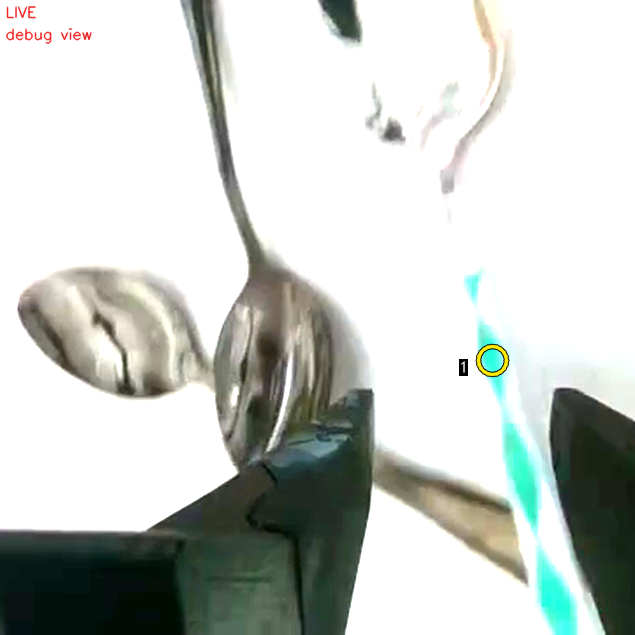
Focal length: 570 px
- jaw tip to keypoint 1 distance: 0.9 in
